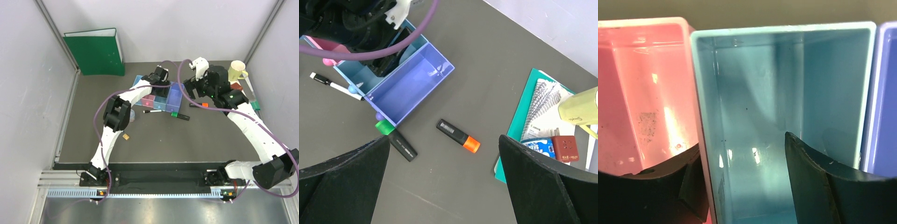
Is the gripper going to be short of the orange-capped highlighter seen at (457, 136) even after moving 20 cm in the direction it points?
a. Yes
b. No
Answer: b
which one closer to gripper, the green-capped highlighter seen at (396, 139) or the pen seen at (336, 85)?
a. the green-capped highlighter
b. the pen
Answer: a
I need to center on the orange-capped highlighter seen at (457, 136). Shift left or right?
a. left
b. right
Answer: b
